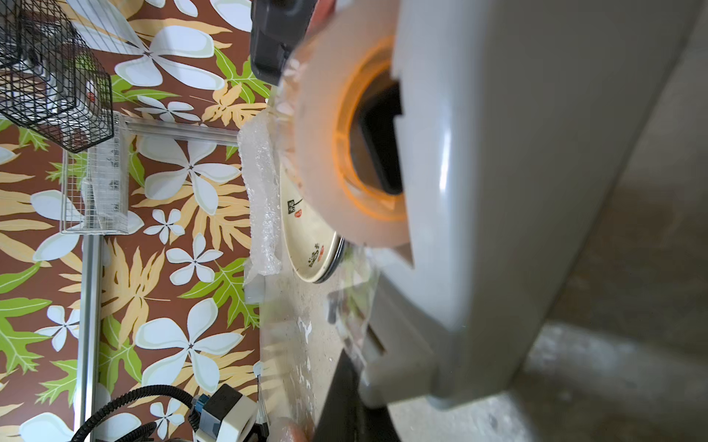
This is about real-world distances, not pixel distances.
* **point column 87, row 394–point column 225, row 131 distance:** 739 mm
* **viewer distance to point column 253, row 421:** 265 mm
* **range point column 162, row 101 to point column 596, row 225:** 827 mm
